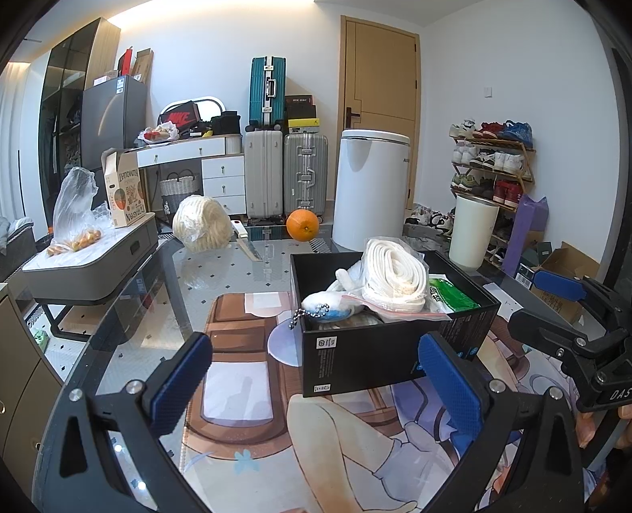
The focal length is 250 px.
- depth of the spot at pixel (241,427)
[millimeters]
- 143 mm
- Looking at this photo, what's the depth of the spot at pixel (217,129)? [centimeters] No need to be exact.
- 163 cm
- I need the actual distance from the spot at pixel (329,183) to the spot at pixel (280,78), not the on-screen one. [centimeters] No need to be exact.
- 115 cm
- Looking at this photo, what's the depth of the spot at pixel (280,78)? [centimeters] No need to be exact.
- 153 cm
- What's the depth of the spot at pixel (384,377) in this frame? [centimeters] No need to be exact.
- 18 cm
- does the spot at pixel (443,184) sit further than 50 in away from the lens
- Yes
